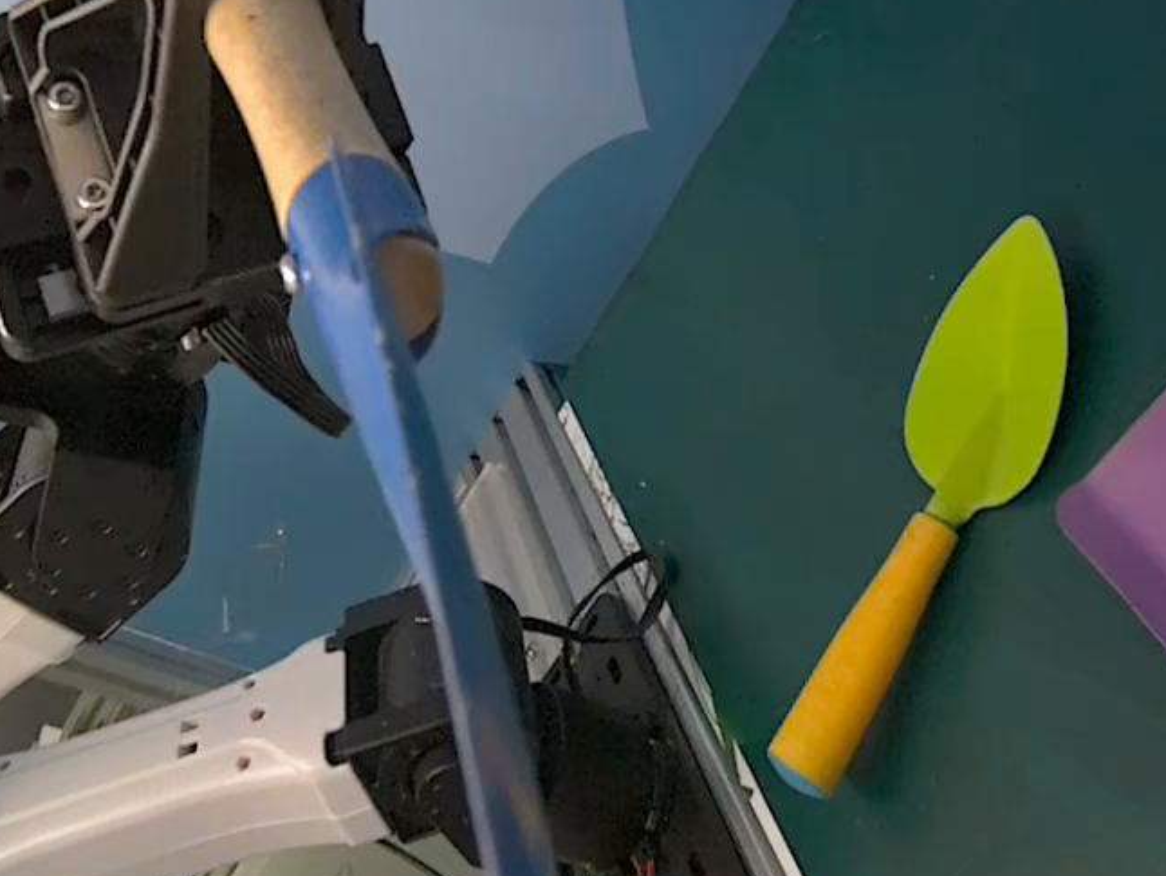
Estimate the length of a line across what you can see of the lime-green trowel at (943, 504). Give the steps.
Physical size ≈ 20.2 cm
Edges: (838, 781), (1046, 238)
Size in the image = √((1046 - 838)² + (781 - 238)²) = 581 px
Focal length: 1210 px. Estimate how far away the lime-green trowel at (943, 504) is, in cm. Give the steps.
Depth = focal length × physical size / size in the image = 1210 × 20.2 / 581 = 42.1 cm
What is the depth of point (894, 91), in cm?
57.8
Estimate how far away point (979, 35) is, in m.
0.543
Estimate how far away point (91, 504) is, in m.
0.367
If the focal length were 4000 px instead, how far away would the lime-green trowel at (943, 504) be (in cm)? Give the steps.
Depth = focal length × physical size / size in the image = 4000 × 20.2 / 581 = 139.1 cm
